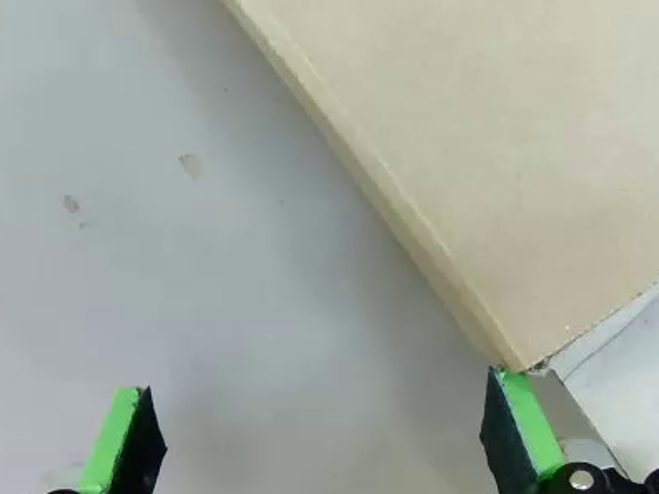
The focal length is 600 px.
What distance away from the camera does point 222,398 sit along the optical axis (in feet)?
0.810

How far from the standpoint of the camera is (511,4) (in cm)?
12.6

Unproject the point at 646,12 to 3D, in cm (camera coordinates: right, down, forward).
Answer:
(7.5, -5.3, 12.0)

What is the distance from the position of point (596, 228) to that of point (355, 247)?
133mm

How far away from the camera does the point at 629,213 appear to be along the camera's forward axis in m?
0.120

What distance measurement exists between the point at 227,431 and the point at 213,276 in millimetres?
66

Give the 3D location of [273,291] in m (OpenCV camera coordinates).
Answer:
(-0.023, 0.019, 0.248)

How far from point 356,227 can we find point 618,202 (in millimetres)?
136

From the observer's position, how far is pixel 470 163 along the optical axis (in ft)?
0.425

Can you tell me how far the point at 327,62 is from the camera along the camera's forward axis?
13.8 cm

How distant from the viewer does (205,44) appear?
258mm

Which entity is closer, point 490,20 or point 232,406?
point 490,20

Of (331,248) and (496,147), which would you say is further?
(331,248)

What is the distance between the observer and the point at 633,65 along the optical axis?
0.120 meters

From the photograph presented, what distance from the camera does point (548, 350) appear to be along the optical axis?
12.7 cm

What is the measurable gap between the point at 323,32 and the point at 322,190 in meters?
0.114

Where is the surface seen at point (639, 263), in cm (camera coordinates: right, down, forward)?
(6.7, 0.4, 12.0)

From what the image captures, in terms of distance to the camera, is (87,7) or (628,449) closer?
(628,449)

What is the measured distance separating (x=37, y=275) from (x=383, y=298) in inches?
6.24

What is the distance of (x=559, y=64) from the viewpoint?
0.123 meters

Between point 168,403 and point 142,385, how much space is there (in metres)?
0.014
